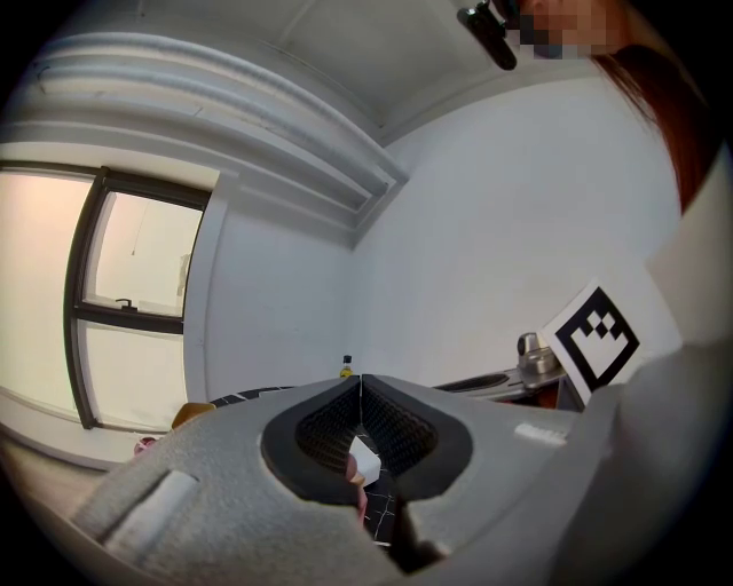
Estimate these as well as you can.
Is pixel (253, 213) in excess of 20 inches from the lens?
yes
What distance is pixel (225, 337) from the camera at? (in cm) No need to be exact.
78 centimeters
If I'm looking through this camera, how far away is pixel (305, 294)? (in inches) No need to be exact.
44 inches
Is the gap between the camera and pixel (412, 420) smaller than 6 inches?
yes
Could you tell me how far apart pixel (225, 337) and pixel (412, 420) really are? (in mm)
1082 millimeters
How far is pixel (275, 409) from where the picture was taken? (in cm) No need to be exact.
6 centimeters
